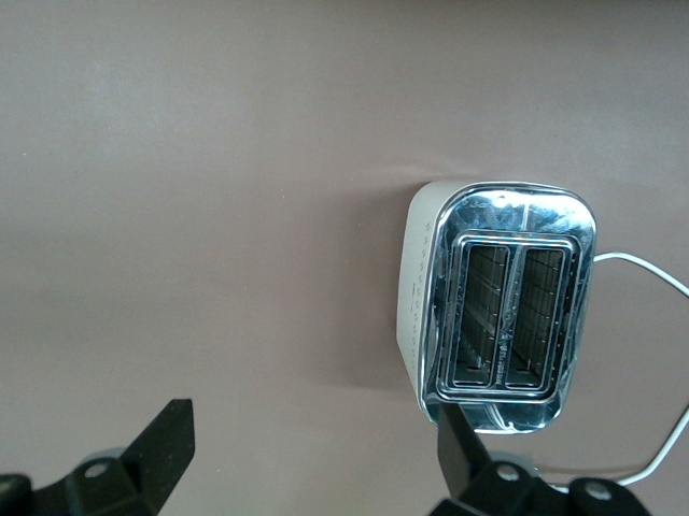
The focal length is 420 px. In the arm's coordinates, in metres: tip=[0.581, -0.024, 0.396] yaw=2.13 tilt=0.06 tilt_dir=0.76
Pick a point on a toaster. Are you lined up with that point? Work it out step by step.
Toaster: at (506, 312)
Going straight down, the gripper lands at: (332, 251)
Gap right in the image ≈ 0.167 m
Gap up in the image ≈ -0.033 m
Image right, in the arm's axes = (cos(yaw), sin(yaw)) = (cos(2.13), sin(2.13)) = (-0.531, 0.848)
Image up, in the arm's axes = (-sin(yaw), cos(yaw)) = (-0.848, -0.531)
Move = gap right × image right + gap up × image up = 0.167 × (-0.531, 0.848) + (-0.033) × (-0.848, -0.531) = (-0.061, 0.159) m
New position = tip + move = (0.581, -0.024) + (-0.061, 0.159) = (0.520, 0.135) m
Length of the move = √((-0.061)² + 0.159²) = 0.170 m
Lined up (within 0.02 m)? 0.170 ≥ 0.02, so no
